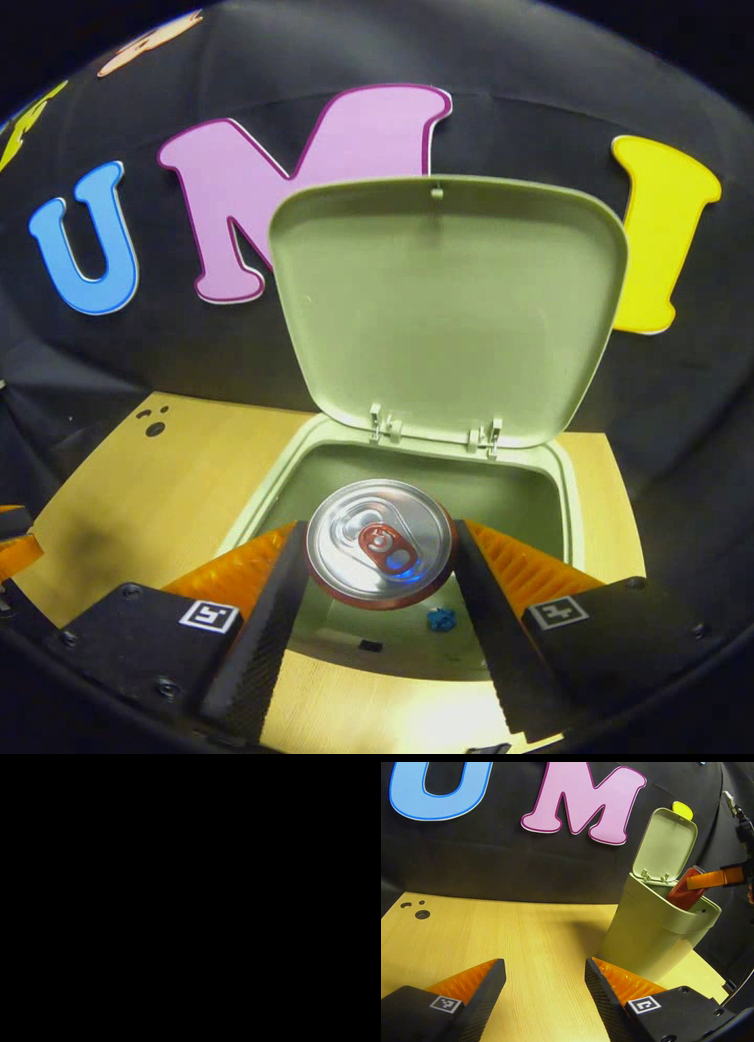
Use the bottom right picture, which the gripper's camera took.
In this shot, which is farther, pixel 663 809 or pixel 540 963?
pixel 540 963

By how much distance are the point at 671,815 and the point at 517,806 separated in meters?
0.394

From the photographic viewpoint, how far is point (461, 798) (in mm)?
315

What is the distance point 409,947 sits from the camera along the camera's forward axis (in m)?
0.325

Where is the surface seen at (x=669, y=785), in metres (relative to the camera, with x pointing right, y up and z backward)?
(0.415, 0.472, -0.461)

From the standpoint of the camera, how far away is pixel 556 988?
38.5 cm

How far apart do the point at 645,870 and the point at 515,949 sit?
0.413 metres

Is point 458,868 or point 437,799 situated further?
point 458,868

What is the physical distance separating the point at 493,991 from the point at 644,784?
0.684 meters

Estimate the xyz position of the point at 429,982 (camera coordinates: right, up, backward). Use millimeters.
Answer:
(-291, -220, -274)

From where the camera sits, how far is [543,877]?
586mm

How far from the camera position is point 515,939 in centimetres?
50.1

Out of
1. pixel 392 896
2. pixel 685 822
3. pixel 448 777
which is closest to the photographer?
pixel 448 777

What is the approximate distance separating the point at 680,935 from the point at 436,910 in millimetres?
681

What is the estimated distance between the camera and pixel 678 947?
1.058 ft

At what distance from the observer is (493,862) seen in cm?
49.0

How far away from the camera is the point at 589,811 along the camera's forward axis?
46.1 cm

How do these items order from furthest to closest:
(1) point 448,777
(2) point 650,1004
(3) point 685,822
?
(3) point 685,822 → (1) point 448,777 → (2) point 650,1004

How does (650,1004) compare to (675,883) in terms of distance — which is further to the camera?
(675,883)

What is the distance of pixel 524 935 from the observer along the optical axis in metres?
0.525

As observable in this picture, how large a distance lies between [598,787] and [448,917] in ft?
2.128

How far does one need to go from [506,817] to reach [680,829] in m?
0.465

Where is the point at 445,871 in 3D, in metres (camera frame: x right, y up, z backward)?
(-0.380, 0.101, -0.461)
